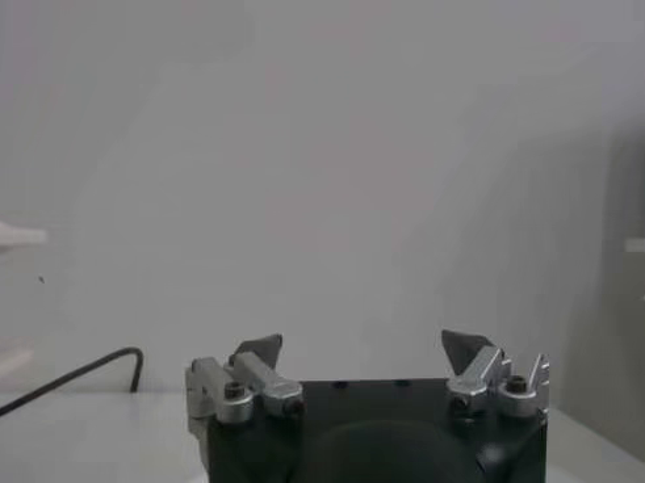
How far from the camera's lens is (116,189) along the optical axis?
53.5 centimetres

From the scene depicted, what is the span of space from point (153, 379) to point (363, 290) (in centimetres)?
28.1

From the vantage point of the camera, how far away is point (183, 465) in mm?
366

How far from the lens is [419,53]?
582 mm

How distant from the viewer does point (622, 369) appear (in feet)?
2.089

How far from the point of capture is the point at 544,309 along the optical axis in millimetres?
614

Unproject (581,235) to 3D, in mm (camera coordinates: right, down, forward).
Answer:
(390, -9, 623)

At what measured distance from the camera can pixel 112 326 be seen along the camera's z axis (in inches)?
20.91

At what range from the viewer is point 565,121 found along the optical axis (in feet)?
2.024

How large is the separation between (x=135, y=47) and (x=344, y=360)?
1.527 ft

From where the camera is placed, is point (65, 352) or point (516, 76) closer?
point (65, 352)

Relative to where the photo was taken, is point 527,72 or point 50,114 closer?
point 50,114

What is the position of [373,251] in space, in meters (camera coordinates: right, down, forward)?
(0.069, 0.013, 0.576)

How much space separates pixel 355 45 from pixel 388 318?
36.4cm

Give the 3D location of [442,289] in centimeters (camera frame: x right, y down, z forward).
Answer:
(16.6, 6.7, 58.9)

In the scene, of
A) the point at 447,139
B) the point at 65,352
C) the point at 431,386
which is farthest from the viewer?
the point at 447,139

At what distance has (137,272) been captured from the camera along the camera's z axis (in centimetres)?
53.5

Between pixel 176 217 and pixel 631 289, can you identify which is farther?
pixel 631 289

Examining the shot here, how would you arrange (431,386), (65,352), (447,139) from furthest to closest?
1. (447,139)
2. (65,352)
3. (431,386)

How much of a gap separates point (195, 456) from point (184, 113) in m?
0.384

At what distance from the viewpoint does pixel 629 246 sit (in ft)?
1.745

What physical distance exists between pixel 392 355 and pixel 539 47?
0.487 m

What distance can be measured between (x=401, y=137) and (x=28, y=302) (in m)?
0.497
